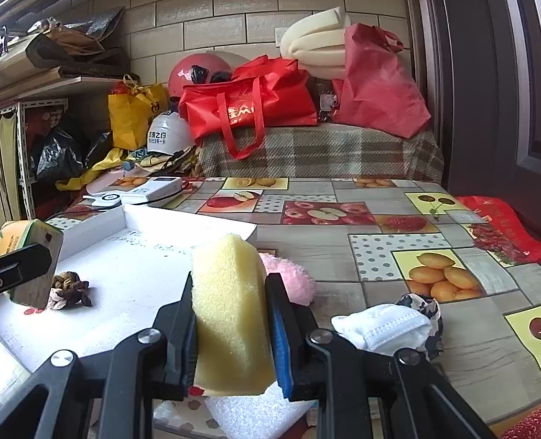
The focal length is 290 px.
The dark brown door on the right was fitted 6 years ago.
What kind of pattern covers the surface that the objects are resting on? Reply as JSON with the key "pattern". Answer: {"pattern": "patchwork of tiles"}
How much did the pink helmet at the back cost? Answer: Can't tell from the photo.
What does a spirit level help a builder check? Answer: It helps check whether a surface is perfectly horizontal or vertical.
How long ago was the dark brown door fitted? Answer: 6 years ago
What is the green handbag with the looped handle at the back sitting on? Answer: The handbag is red, not green; it's on a plaid item.
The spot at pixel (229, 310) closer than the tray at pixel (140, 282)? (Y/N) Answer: Y
